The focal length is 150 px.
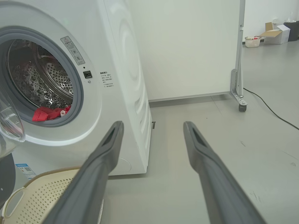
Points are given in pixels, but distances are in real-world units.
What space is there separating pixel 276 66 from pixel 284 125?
1.07 m

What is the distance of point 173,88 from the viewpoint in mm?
1072

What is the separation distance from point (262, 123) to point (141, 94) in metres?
0.66

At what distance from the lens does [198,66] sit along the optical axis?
3.260ft

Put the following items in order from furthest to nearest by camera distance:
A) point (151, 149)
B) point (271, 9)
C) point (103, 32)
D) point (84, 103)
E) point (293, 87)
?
1. point (271, 9)
2. point (293, 87)
3. point (151, 149)
4. point (84, 103)
5. point (103, 32)

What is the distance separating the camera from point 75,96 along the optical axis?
485 millimetres

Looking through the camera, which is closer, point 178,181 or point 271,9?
point 178,181

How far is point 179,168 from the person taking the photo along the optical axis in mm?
643

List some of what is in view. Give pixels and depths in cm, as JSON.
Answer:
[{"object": "basket", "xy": [42, 193], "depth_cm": 55.0}]

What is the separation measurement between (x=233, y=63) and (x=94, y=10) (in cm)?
89.2

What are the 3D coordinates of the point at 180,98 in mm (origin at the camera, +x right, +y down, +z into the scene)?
(216, -101, 1103)

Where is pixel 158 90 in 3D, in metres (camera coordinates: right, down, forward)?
(0.060, -0.148, 1.087)

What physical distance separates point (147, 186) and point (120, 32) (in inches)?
22.38

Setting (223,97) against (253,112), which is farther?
(223,97)

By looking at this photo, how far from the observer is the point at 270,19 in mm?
2372

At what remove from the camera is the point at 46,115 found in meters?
0.55

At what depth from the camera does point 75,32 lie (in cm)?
38.6

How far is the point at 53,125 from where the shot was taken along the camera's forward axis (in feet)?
1.77
